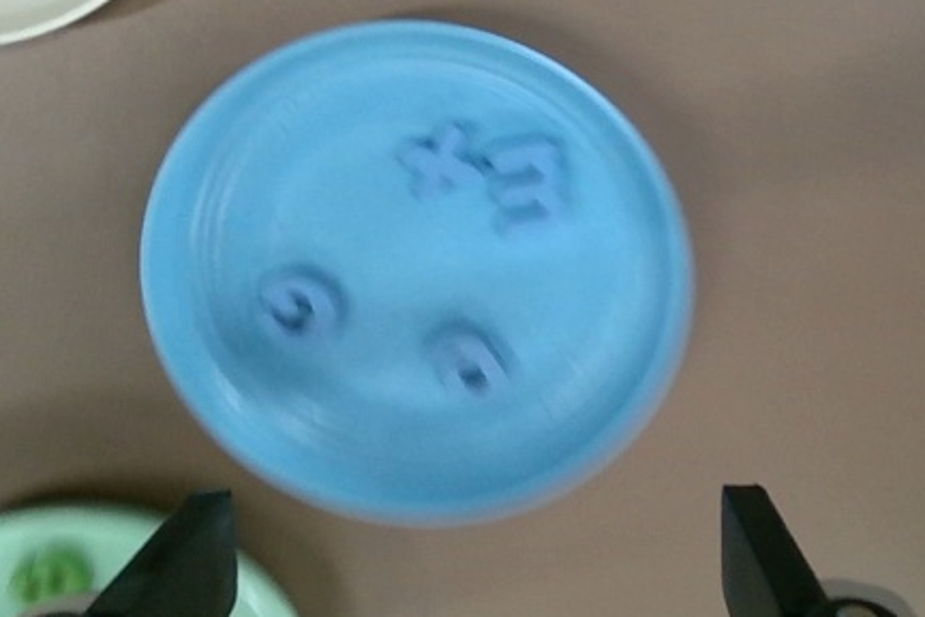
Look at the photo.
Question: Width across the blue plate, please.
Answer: 19.9cm

